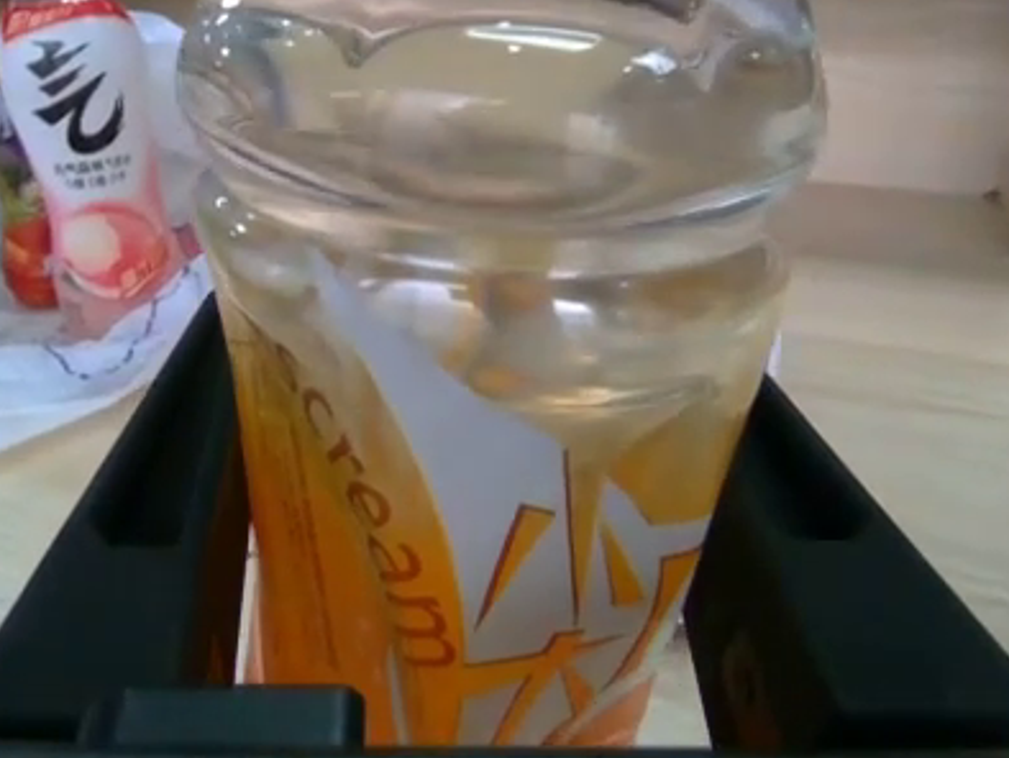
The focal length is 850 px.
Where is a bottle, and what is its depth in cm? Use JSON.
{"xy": [70, 42], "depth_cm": 37.4}
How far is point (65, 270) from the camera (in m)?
0.430
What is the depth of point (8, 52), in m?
0.376
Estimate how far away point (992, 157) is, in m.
0.548
